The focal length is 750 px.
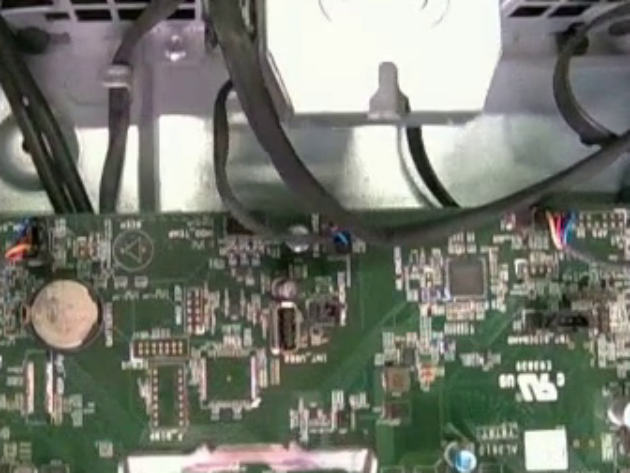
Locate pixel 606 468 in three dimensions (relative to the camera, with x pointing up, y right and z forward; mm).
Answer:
(-71, 88, 240)

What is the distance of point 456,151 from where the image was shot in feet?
0.836

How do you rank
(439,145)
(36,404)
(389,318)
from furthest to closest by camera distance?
(439,145)
(389,318)
(36,404)

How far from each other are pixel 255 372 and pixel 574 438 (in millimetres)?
100

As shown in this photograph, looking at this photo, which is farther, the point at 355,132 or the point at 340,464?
the point at 355,132

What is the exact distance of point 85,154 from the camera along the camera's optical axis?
238 millimetres

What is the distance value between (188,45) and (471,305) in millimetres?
123

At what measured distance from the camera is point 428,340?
23.4 cm

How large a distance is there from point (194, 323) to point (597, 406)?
0.126 m

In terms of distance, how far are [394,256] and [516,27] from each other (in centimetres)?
9.0

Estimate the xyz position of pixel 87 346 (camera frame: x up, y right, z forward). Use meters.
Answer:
(-0.033, -0.069, 0.217)

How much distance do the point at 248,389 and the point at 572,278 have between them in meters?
0.107

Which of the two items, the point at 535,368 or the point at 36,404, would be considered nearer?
the point at 36,404

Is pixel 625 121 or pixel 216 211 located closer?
pixel 216 211

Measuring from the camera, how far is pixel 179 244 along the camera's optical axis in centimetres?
22.5

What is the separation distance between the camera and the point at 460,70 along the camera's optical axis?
157 mm

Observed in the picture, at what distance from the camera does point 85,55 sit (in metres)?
0.242

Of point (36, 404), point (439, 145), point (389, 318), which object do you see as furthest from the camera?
point (439, 145)

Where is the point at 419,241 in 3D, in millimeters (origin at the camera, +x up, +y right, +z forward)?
(-1, 30, 227)

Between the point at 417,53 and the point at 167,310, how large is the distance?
11.0 cm

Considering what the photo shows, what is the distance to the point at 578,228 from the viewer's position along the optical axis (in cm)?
24.6

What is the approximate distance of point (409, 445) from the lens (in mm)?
230

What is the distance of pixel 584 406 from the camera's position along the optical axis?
24.1 centimetres
